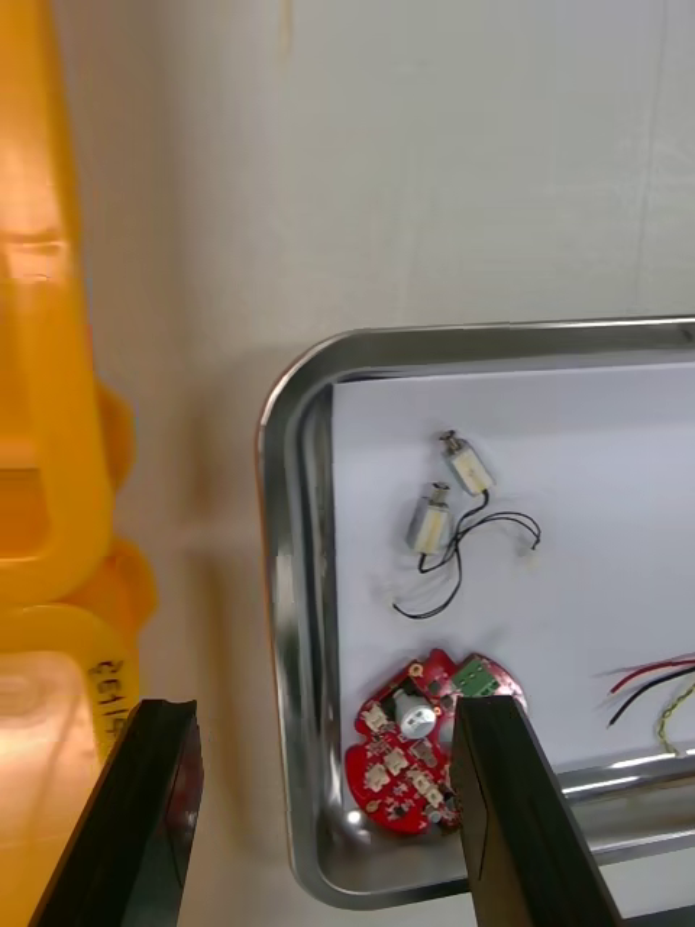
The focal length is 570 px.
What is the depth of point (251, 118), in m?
0.188
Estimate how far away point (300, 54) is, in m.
0.185
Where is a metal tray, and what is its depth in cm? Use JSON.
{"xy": [333, 855], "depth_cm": 25.4}
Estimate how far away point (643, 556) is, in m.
0.259
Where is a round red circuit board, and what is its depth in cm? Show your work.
Location: (394, 779)
Endpoints: (376, 823), (474, 654)
Apparent size = sqrt((474 - 376)^2 + (823 - 654)^2) = 195 px
Physical size: about 9.2 cm
Depth = focal length * physical size / apparent size = 570 * 9.2 / 195 = 26.9 cm
